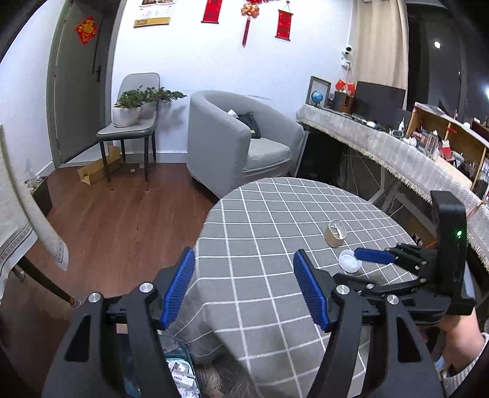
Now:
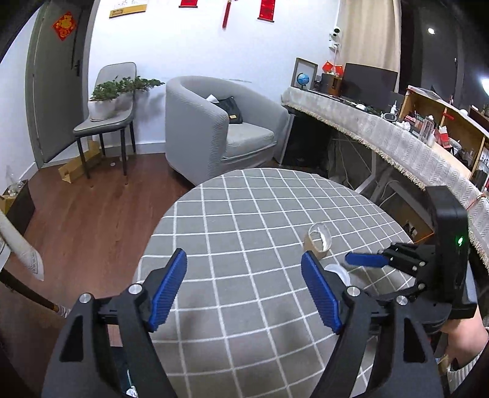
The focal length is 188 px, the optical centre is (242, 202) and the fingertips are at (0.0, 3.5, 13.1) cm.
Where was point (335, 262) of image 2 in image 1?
[349, 252]
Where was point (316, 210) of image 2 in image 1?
[331, 212]
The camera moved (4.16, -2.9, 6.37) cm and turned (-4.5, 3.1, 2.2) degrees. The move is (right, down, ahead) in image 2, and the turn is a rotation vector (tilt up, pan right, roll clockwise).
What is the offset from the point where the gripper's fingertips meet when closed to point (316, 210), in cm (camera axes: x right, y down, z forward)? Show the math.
In image 1: (331, 212)
Lens distortion: small
Without the rotation = (331, 212) rotated by (4.5, -3.1, -2.2) degrees = (319, 194)
Shift in y = 194 − 210 = -16 px
Pixels from centre = 194 − 202 = -8 px
Depth = (focal length × move down − pixels from centre × move ahead) / shift = (188 × (-2.9) − (-8) × 6.37) / (-16) = (-545.2 − (-50.96)) / (-16) = -494.24 / (-16) = 30.9 cm
Right of the camera ≈ 12.7 cm
Down from the camera ≈ 1.3 cm
From the fingertips = (right, down, depth) − fingertips = (12.7, 1.3, 30.9) − (0.0, 3.5, 13.1) = (12.7, -2.2, 17.8) cm
Would the fingertips close on that exact spot? no
